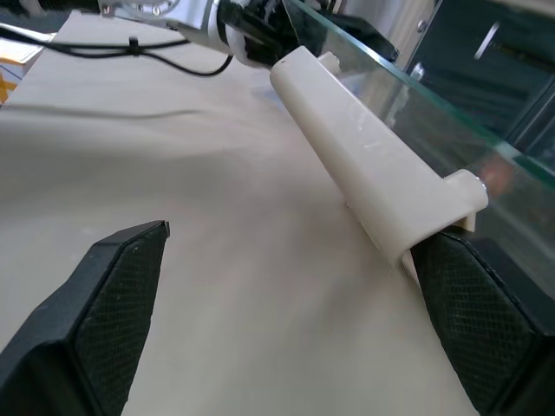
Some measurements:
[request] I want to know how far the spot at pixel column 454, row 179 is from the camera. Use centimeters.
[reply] 9.7 cm.
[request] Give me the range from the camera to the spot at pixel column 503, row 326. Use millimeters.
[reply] 62 mm.
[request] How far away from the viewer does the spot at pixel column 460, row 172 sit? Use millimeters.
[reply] 100 mm.
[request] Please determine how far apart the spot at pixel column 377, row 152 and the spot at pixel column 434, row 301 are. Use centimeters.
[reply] 4.9 cm.
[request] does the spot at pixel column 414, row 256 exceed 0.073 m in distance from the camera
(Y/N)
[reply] Y.
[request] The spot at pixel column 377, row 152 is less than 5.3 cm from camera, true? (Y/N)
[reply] N.
